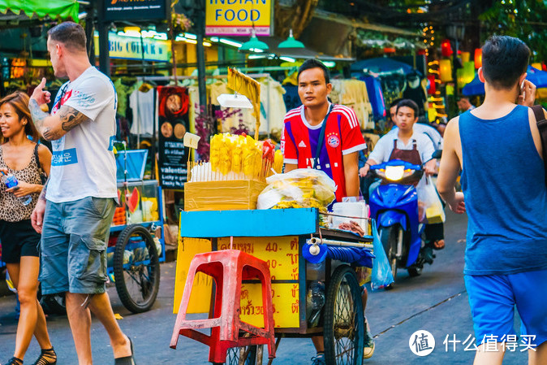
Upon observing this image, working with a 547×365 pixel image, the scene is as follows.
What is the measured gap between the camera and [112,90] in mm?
5484

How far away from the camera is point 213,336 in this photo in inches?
186

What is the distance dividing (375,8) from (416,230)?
11.4 meters

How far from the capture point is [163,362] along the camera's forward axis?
6414 mm

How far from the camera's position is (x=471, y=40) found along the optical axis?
22656mm

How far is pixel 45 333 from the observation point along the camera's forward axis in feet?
20.3

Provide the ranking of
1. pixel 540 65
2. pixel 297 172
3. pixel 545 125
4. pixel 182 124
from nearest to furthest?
pixel 545 125, pixel 297 172, pixel 182 124, pixel 540 65

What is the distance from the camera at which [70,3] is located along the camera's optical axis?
28.9 ft

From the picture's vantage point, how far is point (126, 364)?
551 cm

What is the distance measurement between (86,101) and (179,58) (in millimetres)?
11254

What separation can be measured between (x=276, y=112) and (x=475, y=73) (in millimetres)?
10913

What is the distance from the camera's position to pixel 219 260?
15.0 ft

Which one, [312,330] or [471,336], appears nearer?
[312,330]

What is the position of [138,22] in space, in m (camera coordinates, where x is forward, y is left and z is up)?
(10.73, 1.71, 2.02)

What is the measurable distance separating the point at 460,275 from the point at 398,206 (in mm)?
1387

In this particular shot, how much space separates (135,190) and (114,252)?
1066 millimetres

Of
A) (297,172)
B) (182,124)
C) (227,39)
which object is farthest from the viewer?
(227,39)

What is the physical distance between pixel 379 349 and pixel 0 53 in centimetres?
789

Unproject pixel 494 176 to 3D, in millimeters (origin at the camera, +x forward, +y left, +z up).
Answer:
(3824, -996, 26)

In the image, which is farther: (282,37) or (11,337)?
(282,37)

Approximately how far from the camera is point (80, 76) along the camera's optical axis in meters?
5.40

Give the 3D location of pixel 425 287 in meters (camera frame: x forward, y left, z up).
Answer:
(9.40, -1.69, -1.16)

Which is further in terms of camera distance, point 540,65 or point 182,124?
point 540,65
